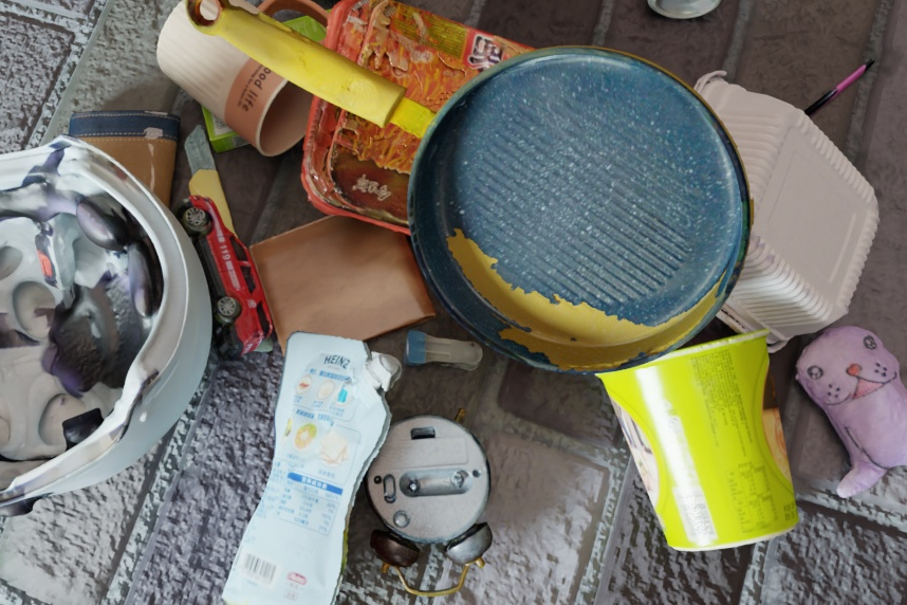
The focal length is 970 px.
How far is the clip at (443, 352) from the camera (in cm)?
69.1
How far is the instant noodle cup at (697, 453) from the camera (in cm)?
62.1
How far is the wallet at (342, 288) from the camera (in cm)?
71.3
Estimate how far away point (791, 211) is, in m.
0.597
